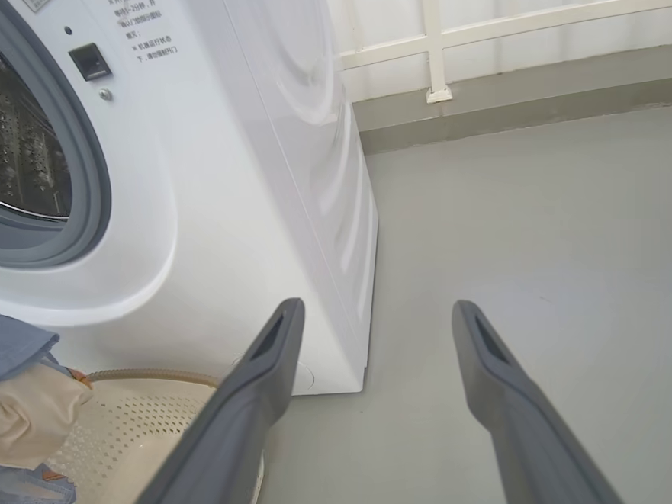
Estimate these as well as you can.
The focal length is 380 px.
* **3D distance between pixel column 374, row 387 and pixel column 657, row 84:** 97 centimeters
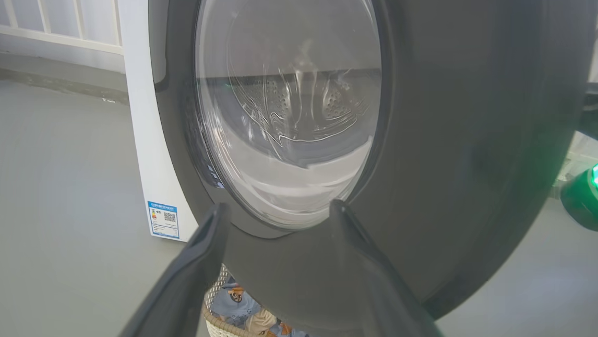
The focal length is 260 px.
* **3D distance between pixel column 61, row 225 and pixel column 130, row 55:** 49 centimeters
